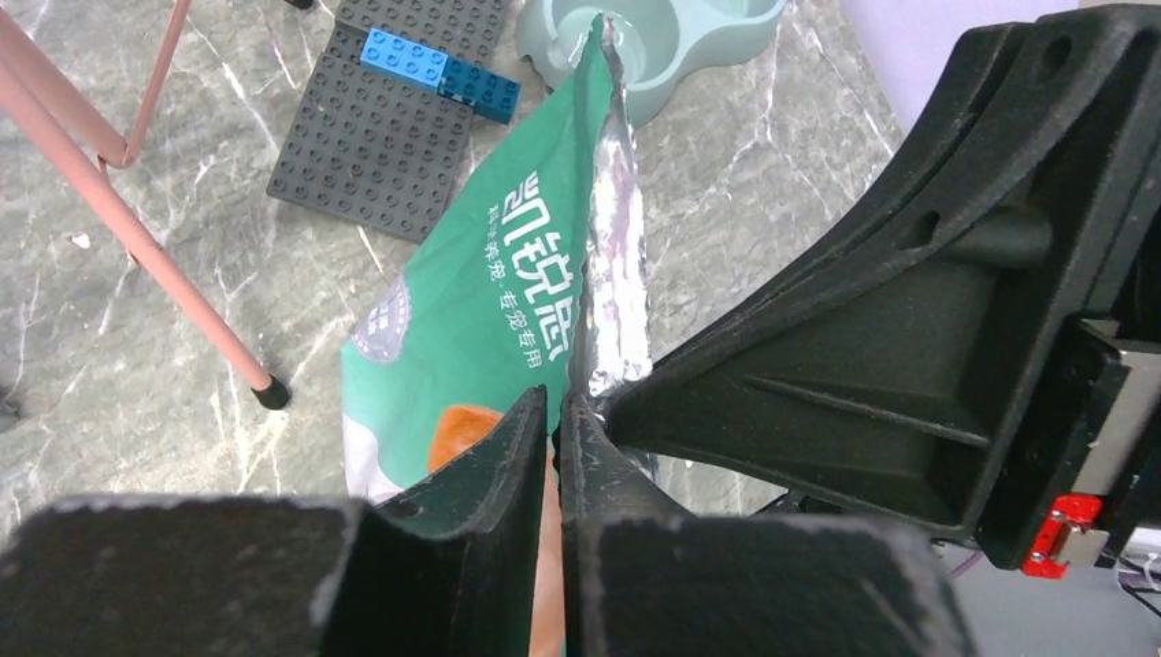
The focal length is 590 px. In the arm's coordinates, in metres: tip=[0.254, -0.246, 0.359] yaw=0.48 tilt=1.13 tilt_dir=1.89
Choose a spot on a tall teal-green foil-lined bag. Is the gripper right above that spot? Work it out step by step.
Tall teal-green foil-lined bag: at (479, 288)
Going straight down, the gripper lands at: (431, 442)
Offset right in the picture ≈ -0.014 m (measured parallel to the ground, though from here the point appears right of the landing spot)
Offset up in the picture ≈ 0.041 m
Picture right, in the arm's axes = (cos(yaw), sin(yaw)) = (cos(0.48), sin(0.48)) = (0.887, 0.462)
Picture up, in the arm's axes = (-sin(yaw), cos(yaw)) = (-0.462, 0.887)
Move = offset right * picture right + offset up * picture up = -0.014 * (0.887, 0.462) + 0.041 * (-0.462, 0.887) = (-0.031, 0.030) m
New position = tip + move = (0.254, -0.246) + (-0.031, 0.030) = (0.223, -0.216) m
Distance to move = sqrt((-0.031)^2 + 0.030^2) = 0.043 m
Lined up (within 0.02 m)? 0.043 >= 0.02, so no
